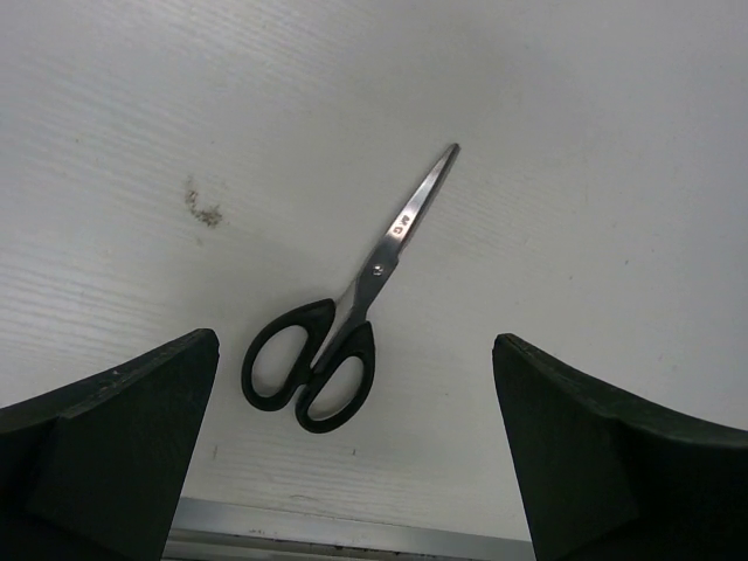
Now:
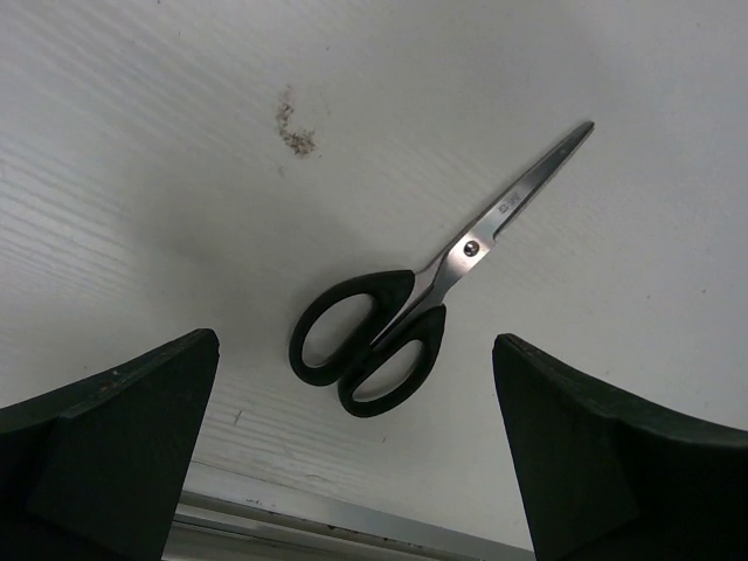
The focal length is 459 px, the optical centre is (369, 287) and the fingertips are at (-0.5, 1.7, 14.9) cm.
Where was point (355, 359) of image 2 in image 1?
[299, 383]
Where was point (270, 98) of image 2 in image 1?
[177, 189]
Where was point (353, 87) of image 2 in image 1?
[241, 164]
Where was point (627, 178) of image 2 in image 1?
[508, 180]
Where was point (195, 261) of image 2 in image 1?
[148, 327]
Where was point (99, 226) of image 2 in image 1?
[68, 313]
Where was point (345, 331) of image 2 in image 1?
[288, 361]
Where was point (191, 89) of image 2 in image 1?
[114, 196]
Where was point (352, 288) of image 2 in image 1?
[281, 323]
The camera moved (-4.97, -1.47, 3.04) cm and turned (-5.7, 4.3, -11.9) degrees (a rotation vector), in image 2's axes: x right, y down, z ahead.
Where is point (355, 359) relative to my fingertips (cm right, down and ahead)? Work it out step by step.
Same point in image 1: (299, 383)
Lens distortion: small
Without the rotation = (299, 383) rotated by (5.7, -4.3, 11.9) degrees = (251, 318)
Disparity in x = 251 - 355 = -104 px
Pixels from centre = 251 - 369 = -118 px
Depth = (focal length * move right - pixels from centre * move ahead) / disparity = (459 * (-4.97) - (-118) * 3.04) / (-104) = (-2281.23 - (-358.72)) / (-104) = -1922.51 / (-104) = 18.5 cm
Right of the camera = (x - centre x) * depth / focal length = (355 - 369) * 18.5 / 459 = -0.6 cm
Down from the camera = (y - centre y) * depth / focal length = (359 - 287) * 18.5 / 459 = 2.9 cm
From the fingertips = (right, down, depth) - fingertips = (-0.6, 2.9, 18.5) - (-0.5, 1.7, 14.9) = (-0.1, 1.2, 3.6) cm
Would the fingertips close on that exact spot? no
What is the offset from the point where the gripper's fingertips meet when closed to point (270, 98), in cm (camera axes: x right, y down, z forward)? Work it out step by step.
Same point in image 1: (177, 189)
Lens distortion: small
Without the rotation = (177, 189) rotated by (5.7, -4.3, 11.9) degrees = (160, 92)
Disparity in x = 160 - 270 = -110 px
Pixels from centre = 160 - 369 = -209 px
Depth = (focal length * move right - pixels from centre * move ahead) / disparity = (459 * (-4.97) - (-209) * 3.04) / (-110) = (-2281.23 - (-635.36)) / (-110) = -1645.87 / (-110) = 15.0 cm
Right of the camera = (x - centre x) * depth / focal length = (270 - 369) * 15.0 / 459 = -3.2 cm
Down from the camera = (y - centre y) * depth / focal length = (98 - 287) * 15.0 / 459 = -6.2 cm
From the fingertips = (right, down, depth) - fingertips = (-3.2, -6.2, 15.0) - (-0.5, 1.7, 14.9) = (-2.7, -7.9, 0.1) cm
Would the fingertips close on that exact spot? no
